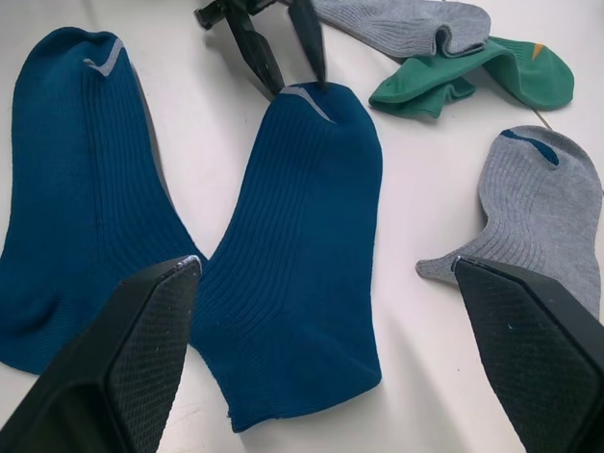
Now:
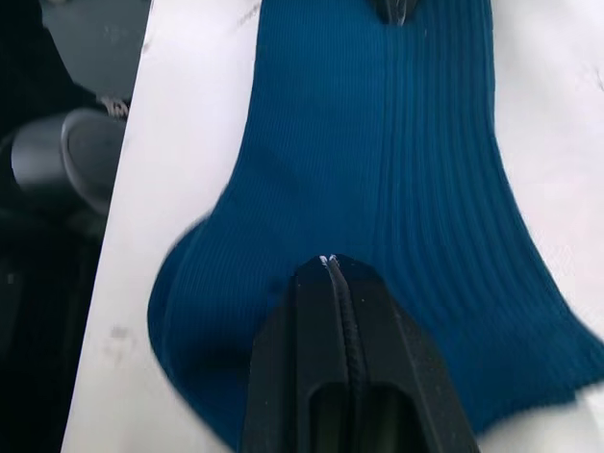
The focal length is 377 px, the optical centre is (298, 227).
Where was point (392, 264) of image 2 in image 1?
[119, 249]
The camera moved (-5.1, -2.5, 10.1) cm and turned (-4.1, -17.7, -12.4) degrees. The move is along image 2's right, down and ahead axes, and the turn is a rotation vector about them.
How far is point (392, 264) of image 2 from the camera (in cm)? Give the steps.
Same point in image 1: (119, 249)
Lens distortion: small
With the camera's turn undone = (119, 249) rotated by (4.1, 17.7, 12.4) degrees = (248, 198)
Disparity in x = 248 - 392 = -144 px
Pixels from centre = 248 - 298 = -50 px
Depth = (focal length × move right - pixels from centre × move ahead) / disparity = (377 × (-5.1) - (-50) × 10.1) / (-144) = (-1922.7 - (-505)) / (-144) = -1417.7 / (-144) = 9.8 cm
